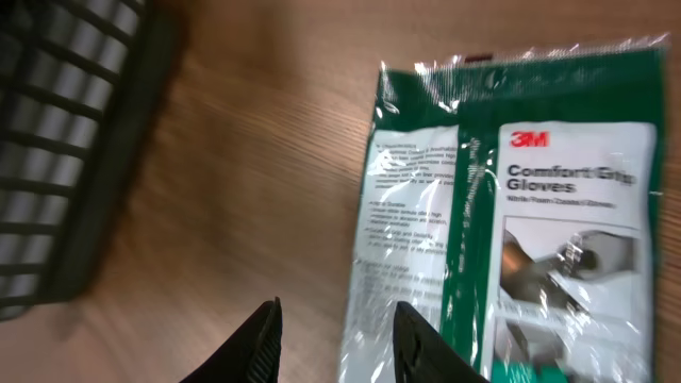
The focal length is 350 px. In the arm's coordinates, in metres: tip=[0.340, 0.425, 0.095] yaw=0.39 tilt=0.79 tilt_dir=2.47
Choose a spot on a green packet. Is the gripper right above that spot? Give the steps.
Green packet: pixel (507, 221)
Spot straight below the gripper: (419, 298)
Error right in the image ≈ 0.045 m
Error up in the image ≈ 0.038 m
Image right, in the arm's axes = (cos(yaw), sin(yaw)) = (cos(0.39), sin(0.39)) = (0.925, 0.380)
Image up, in the arm's axes = (-sin(yaw), cos(yaw)) = (-0.380, 0.925)
Move = error right × image right + error up × image up = 0.045 × (0.925, 0.380) + 0.038 × (-0.380, 0.925) = (0.027, 0.052) m
Goal = tip + move = (0.340, 0.425) + (0.027, 0.052) = (0.367, 0.477) m
Distance to move = √(0.027² + 0.052²) = 0.059 m
Lined up (within 0.02 m)? 0.059 ≥ 0.02, so no
